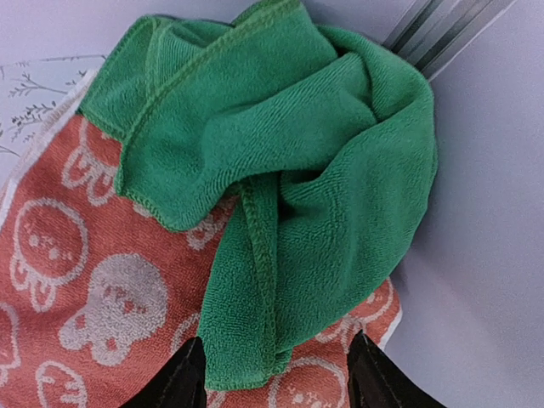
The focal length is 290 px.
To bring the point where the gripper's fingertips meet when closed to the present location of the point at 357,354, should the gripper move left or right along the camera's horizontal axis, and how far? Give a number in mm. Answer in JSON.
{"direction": "right", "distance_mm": 27}

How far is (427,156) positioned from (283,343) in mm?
118

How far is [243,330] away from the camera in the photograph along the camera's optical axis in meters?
0.11

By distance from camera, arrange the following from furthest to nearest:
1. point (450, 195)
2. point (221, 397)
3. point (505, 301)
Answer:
1. point (450, 195)
2. point (221, 397)
3. point (505, 301)

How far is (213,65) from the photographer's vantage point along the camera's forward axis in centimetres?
12.1

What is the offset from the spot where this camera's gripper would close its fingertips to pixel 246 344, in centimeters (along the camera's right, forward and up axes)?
(-1.2, 1.4, -0.5)

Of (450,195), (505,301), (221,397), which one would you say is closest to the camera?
(505,301)

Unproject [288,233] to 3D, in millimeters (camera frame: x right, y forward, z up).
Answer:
(7, 125, -14)

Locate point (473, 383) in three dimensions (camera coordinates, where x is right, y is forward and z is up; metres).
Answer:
(0.114, 0.114, -0.103)

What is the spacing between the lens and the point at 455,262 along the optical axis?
14.9cm

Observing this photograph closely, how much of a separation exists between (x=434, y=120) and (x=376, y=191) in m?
0.09

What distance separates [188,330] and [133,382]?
45 millimetres

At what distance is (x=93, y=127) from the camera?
0.472 ft

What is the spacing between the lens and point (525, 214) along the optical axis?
10.4 cm

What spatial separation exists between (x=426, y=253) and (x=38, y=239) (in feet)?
0.79

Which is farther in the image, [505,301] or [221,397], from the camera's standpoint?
[221,397]

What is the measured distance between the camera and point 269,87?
0.416 feet

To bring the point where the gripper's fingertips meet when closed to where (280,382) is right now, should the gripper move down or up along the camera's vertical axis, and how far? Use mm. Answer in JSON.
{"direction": "down", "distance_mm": 49}

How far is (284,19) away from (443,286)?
17.5 cm

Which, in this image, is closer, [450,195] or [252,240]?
[252,240]

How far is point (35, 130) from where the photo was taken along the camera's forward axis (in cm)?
14.9

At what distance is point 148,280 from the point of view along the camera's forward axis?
0.458ft

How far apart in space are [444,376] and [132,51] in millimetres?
276

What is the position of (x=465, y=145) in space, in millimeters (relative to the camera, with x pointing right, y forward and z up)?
(115, 145, 34)

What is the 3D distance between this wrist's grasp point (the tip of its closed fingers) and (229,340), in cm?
2.4

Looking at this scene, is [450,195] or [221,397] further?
[450,195]

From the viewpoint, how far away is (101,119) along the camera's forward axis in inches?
5.53
